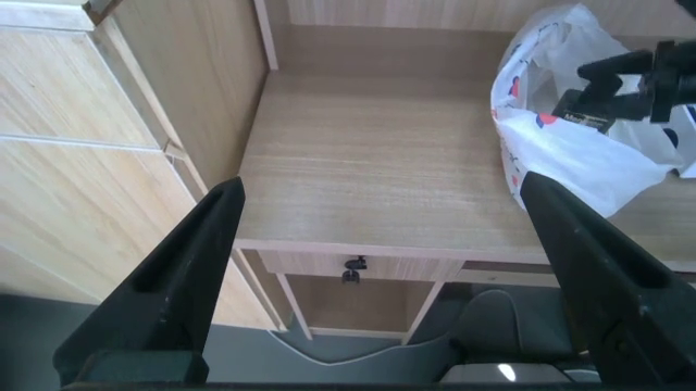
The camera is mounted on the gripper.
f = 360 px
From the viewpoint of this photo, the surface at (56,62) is 30 centimeters away.
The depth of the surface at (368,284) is 104 centimeters.
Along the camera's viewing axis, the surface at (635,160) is 38 centimeters out.
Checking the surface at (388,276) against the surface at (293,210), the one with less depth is the surface at (293,210).
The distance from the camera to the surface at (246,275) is 66 centimeters.
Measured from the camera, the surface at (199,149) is 44 centimeters away.
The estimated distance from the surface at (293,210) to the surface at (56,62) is 27 centimeters.
